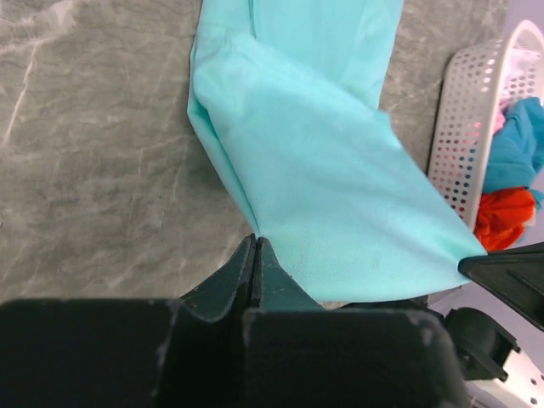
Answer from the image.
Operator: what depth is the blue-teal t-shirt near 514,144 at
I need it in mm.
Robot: 473mm
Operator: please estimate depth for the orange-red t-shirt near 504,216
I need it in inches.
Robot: 17.0in
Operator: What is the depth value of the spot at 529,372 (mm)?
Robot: 414mm
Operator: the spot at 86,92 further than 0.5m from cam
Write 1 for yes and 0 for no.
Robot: 0
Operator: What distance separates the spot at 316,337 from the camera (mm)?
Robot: 32mm
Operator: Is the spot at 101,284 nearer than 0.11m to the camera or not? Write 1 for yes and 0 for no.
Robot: 0
